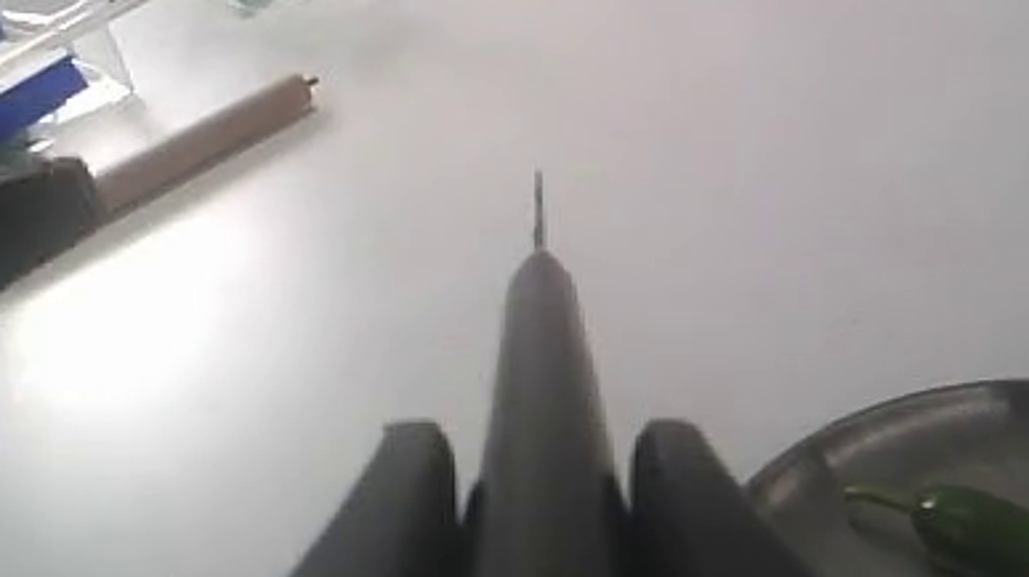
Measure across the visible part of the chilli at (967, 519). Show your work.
Real size: about 2.9 cm
Opposite edges: (944, 567), (981, 493)
Size in pixels = sqrt((981 - 944)^2 + (567 - 493)^2) = 83 px
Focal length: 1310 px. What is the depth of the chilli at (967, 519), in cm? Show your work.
Depth = focal length * real size / size in pixels = 1310 * 2.9 / 83 = 45.8 cm
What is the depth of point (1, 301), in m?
0.82
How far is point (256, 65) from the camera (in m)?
1.01
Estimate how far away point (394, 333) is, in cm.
69.0
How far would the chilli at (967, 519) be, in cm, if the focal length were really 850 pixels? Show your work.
Depth = focal length * real size / size in pixels = 850 * 2.9 / 83 = 29.7 cm
